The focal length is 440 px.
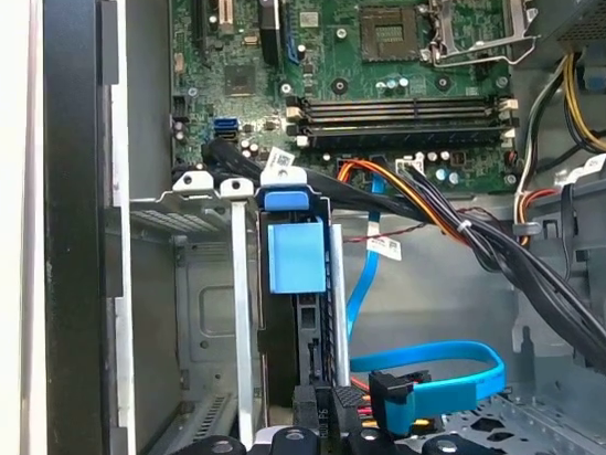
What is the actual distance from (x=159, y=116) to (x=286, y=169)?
0.495 feet

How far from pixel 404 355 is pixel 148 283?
153mm

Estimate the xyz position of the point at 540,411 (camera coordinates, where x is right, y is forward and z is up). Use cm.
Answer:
(15.8, 28.7, -12.3)

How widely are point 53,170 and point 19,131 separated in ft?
0.751

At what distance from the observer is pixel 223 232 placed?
12.56 inches

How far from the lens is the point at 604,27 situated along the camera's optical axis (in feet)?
0.928

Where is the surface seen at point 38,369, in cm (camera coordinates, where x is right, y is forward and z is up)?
(-19.5, 31.4, -10.5)

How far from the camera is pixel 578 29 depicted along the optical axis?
0.282 meters

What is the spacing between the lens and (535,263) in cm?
23.4

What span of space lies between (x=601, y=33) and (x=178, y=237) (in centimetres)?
32.0

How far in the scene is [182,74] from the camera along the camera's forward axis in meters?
0.319

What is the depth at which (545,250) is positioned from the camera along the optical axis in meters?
0.273

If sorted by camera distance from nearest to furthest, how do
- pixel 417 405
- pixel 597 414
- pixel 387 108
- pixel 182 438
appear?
pixel 417 405
pixel 182 438
pixel 597 414
pixel 387 108

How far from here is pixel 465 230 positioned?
253mm

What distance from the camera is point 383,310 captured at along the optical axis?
32.6cm

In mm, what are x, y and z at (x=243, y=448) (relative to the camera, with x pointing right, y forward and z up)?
(-15, 105, -54)

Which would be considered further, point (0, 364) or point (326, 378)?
point (0, 364)

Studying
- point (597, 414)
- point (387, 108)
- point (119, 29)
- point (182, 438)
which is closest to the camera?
point (119, 29)

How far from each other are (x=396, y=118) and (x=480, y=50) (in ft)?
0.249

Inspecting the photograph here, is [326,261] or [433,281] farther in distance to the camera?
[433,281]

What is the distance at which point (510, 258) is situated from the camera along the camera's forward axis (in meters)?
0.242

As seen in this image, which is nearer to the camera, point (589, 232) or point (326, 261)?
point (326, 261)
